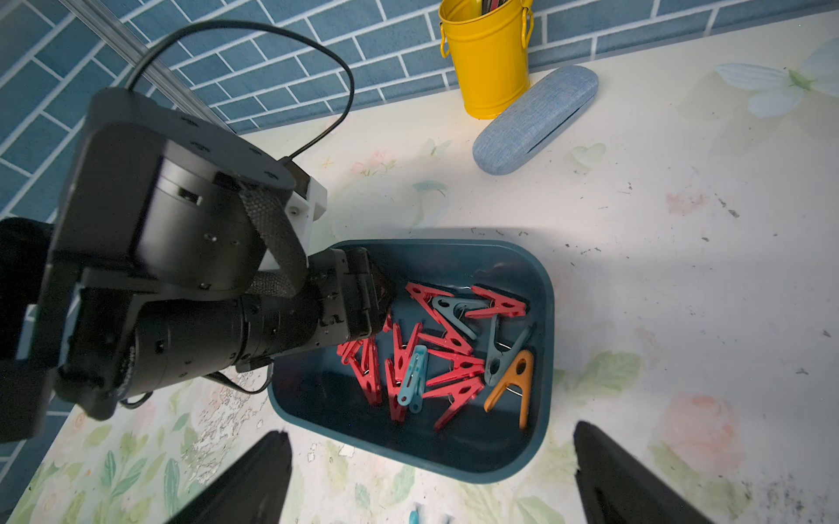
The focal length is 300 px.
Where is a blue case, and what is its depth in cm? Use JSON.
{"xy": [555, 102], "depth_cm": 33.2}
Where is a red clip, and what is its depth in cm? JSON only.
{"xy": [508, 306], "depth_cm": 28.3}
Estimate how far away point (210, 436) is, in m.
0.349
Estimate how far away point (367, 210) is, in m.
0.421
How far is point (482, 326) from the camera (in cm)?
29.0
